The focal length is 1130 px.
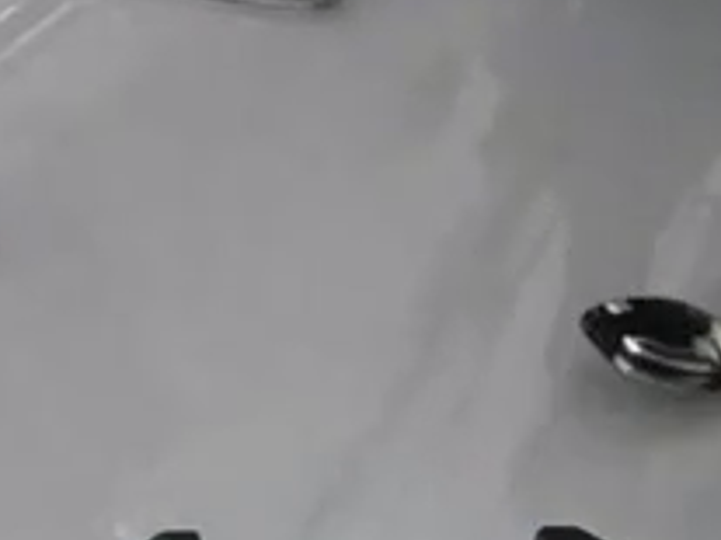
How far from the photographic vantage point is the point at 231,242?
1.238ft

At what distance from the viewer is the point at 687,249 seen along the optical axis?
0.391m

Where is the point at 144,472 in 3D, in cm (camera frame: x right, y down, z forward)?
(-5.9, 5.5, 30.1)

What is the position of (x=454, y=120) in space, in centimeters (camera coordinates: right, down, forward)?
(3.4, -5.5, 44.0)

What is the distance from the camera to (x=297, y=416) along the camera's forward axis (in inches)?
12.65

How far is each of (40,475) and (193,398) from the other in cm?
5.0

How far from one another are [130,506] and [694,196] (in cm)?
23.2

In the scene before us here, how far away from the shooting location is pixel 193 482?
29.9cm

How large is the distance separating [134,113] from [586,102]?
0.174 m

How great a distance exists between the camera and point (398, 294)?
1.193 feet

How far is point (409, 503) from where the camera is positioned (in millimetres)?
301

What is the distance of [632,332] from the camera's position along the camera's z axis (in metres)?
0.337

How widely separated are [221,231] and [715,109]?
0.204 meters

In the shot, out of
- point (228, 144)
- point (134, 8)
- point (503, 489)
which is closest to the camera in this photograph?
point (503, 489)

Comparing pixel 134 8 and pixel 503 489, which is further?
pixel 134 8

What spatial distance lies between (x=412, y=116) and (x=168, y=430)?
17.8cm

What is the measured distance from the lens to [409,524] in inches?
11.63

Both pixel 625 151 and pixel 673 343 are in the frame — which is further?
pixel 625 151

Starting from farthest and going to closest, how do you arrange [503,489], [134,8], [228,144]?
1. [134,8]
2. [228,144]
3. [503,489]

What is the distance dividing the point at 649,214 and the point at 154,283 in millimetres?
172

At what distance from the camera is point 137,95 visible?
438 millimetres

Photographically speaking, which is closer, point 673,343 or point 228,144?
point 673,343

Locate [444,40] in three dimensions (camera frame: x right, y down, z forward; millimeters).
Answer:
(33, -93, 483)
